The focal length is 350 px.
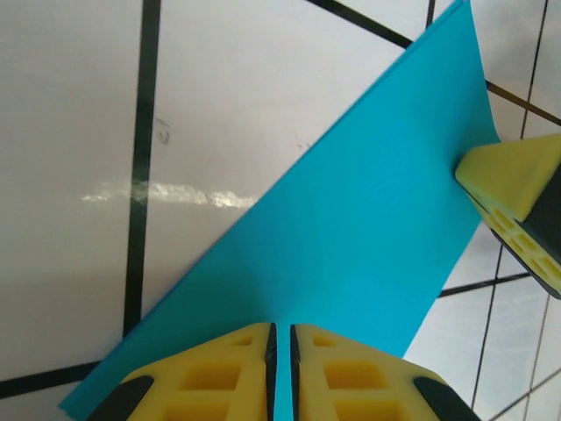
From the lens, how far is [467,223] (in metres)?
0.170

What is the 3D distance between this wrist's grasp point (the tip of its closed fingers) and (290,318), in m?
0.018

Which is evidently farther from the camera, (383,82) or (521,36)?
(521,36)

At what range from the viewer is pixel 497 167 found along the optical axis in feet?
0.439

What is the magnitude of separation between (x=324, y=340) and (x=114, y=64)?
0.077 m

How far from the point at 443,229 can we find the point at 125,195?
13.6 centimetres

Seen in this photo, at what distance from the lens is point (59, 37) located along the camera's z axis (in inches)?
2.62

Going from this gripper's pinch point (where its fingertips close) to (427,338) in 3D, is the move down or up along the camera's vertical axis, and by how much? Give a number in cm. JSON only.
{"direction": "down", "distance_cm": 2.6}

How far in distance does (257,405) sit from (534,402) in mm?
332

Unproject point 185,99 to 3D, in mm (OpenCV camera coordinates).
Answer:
(-22, -27, 82)

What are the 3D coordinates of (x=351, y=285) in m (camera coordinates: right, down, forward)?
(0.027, 0.027, 0.127)

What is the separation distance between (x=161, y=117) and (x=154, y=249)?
31 millimetres

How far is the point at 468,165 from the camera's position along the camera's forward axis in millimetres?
146

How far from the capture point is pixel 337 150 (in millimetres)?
112

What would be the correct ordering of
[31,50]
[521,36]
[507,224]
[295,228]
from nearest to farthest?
[31,50] < [295,228] < [507,224] < [521,36]

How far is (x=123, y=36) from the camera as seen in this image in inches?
2.87

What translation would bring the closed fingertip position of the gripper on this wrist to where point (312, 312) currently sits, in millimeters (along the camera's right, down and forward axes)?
(10, 0, 23)

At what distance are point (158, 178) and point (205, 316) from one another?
0.039 m

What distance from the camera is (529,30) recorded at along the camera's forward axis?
17.7cm

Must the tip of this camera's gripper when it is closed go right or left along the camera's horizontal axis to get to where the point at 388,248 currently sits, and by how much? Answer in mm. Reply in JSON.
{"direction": "right", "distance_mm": 42}

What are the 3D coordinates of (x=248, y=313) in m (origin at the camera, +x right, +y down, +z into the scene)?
(-0.009, 0.030, 0.102)

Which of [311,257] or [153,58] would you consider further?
[311,257]

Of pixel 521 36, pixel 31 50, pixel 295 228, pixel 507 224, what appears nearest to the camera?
pixel 31 50

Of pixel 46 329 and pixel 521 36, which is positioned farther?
pixel 521 36

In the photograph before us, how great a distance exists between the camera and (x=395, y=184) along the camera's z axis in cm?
13.2

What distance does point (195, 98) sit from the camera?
0.275 ft

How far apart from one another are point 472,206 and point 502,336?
0.107 meters
